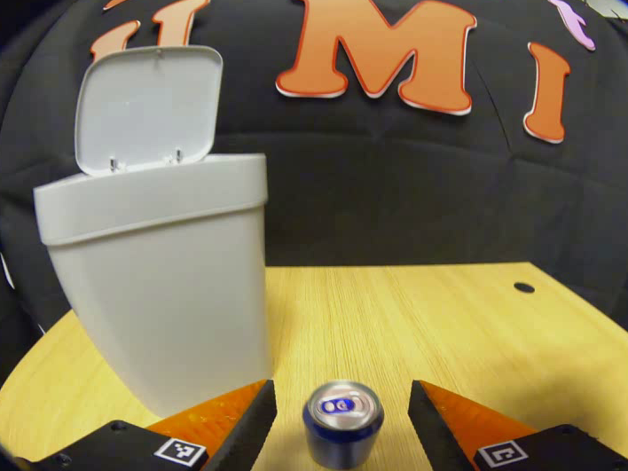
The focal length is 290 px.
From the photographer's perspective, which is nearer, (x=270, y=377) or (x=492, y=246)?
(x=270, y=377)

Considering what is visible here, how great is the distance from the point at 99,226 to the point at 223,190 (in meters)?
0.107

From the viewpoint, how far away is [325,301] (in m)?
0.506

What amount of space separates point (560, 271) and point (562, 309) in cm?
29.2

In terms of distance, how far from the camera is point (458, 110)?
0.434 metres

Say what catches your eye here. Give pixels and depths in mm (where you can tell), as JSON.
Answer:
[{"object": "blue pop can", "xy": [342, 425]}, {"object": "white garbage bin", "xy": [160, 278], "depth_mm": 211}, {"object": "wooden desktop", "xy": [448, 322], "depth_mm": 423}]

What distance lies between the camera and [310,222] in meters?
0.546

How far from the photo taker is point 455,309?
455 millimetres

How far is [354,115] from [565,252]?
71.7 cm

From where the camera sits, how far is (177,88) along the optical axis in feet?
1.070

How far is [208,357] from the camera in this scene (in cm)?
26.2

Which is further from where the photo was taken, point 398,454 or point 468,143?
point 468,143

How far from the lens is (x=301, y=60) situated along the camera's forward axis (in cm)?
41.1

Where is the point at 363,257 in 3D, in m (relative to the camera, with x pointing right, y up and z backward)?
(0.103, -0.052, -0.583)

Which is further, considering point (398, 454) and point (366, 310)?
point (366, 310)

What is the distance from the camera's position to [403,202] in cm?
52.6

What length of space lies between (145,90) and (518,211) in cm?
76.1

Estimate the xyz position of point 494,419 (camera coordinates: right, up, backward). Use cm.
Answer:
(7.4, -8.7, -7.6)
